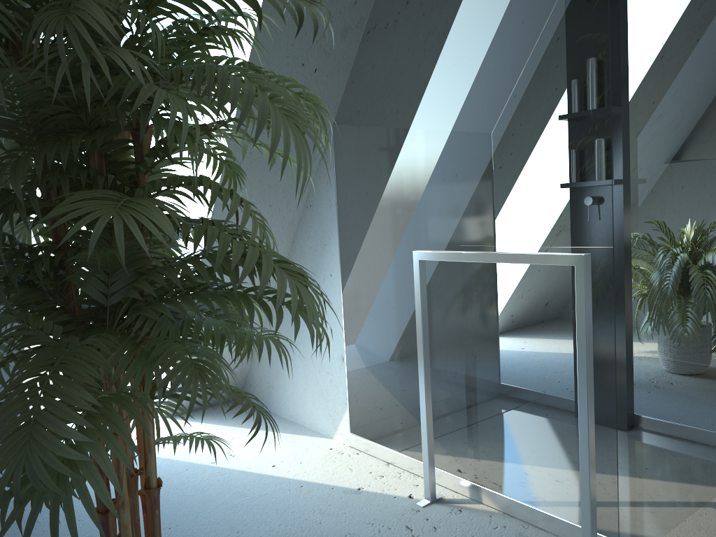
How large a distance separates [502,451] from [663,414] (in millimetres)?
1012

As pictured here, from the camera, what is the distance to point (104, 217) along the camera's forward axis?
0.79m

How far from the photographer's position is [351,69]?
7.91ft

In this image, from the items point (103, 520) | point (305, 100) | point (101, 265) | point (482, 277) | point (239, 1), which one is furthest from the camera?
point (239, 1)

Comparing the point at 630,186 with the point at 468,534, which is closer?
the point at 468,534

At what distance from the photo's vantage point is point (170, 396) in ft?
3.89

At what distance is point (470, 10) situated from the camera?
1.93 metres

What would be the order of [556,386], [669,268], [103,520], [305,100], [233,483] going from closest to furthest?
[103,520] → [305,100] → [556,386] → [233,483] → [669,268]

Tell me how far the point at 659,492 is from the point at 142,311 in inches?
73.7

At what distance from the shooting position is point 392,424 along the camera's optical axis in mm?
2427

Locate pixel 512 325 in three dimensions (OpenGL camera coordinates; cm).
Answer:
(48, -18, -192)

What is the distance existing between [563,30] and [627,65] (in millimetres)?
1060

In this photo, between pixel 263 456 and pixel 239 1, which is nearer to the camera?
pixel 239 1

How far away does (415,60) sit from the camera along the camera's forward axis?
7.00 ft

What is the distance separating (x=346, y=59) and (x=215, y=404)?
1.98 m

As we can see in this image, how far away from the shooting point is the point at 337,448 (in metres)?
2.65

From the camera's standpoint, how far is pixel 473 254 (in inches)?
72.8

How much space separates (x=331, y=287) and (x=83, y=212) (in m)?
1.90

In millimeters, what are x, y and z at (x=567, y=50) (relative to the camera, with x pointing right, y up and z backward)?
(567, 590, -1679)

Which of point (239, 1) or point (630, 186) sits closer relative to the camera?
point (239, 1)

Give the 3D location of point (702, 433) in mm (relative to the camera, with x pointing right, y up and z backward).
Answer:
(1377, -661, -2479)

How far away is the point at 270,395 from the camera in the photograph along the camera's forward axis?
3182mm

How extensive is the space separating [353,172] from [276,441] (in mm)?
1246
